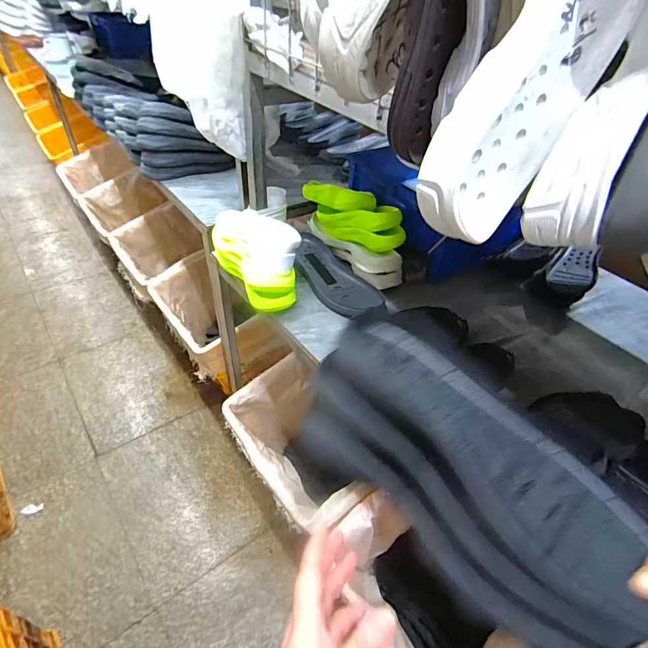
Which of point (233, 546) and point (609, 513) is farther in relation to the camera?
point (233, 546)

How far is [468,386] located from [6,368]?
220.1 centimetres

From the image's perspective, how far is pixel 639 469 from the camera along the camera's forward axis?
514mm

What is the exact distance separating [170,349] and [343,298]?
4.639 ft

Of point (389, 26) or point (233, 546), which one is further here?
point (233, 546)

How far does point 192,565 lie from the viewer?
4.183 ft

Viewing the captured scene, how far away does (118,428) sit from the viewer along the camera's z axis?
5.374 ft

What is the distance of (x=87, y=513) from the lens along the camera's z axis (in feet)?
4.563

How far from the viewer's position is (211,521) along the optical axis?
1.381m

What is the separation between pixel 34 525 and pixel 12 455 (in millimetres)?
324

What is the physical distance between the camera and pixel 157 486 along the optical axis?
1457 millimetres

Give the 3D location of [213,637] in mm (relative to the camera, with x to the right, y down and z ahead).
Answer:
(-327, 936, 1152)

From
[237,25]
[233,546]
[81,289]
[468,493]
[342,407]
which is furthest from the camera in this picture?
[81,289]

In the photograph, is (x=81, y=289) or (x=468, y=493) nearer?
(x=468, y=493)

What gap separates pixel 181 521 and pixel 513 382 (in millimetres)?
1238

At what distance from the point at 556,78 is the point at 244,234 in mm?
642

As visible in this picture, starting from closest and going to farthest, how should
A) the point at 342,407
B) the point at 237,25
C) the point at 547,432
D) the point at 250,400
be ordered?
the point at 342,407 < the point at 547,432 < the point at 237,25 < the point at 250,400

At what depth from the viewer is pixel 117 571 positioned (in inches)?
49.19

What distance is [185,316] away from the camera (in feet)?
5.465

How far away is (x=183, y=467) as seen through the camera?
1.521 metres

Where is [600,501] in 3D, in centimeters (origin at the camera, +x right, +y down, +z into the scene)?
(20.7, 13.4, 28.2)

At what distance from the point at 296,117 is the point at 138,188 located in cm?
119.0

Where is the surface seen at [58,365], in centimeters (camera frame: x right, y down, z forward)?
(-125.0, 20.1, 190.6)
